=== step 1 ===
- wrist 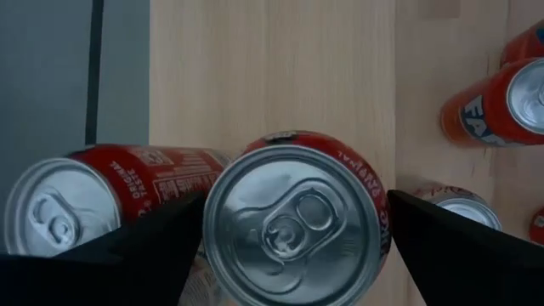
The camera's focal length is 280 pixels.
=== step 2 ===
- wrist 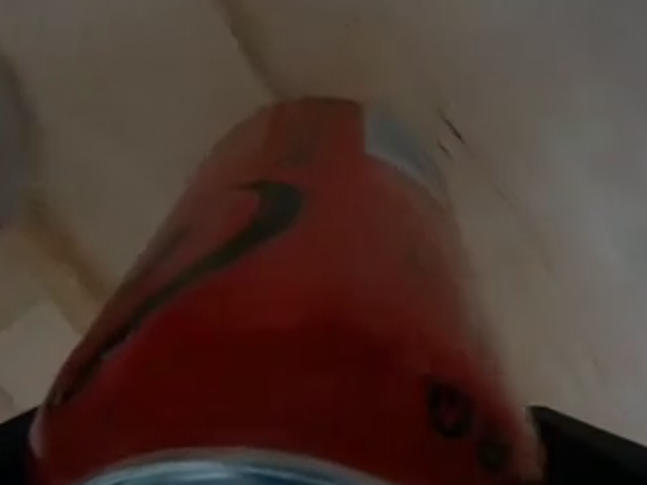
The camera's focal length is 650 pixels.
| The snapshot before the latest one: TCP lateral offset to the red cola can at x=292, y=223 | 5 mm to the left |
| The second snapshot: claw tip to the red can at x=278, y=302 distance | 37 mm |
